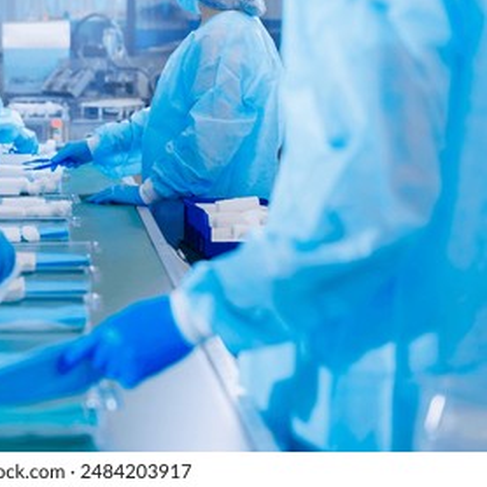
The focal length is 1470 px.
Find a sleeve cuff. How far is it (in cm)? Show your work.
Location: (191, 316)
Endpoints: (177, 289), (204, 340)
Size in the image = √((204 - 177)² + (340 - 289)²) = 58 px
True size ≈ 7.4 cm
Depth = focal length · true size / size in the image = 1470 · 7.4 / 58 = 187.6 cm
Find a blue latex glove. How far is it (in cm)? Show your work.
Location: (130, 344)
Endpoints: (60, 367), (177, 328)
Size in the image = √((177 - 60)² + (367 - 328)²) = 123 px
True size ≈ 16.0 cm
Depth = focal length · true size / size in the image = 1470 · 16.0 / 123 = 191.2 cm
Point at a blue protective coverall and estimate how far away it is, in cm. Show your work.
Location: (205, 118)
Endpoints: (144, 195), (270, 37)
Size in the image = √((270 - 144)² + (195 - 37)²) = 202 px
True size ≈ 48.5 cm
Depth = focal length · true size / size in the image = 1470 · 48.5 / 202 = 352.9 cm
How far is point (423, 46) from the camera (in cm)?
175.7
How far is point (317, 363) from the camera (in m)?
1.965
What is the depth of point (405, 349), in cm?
189.9
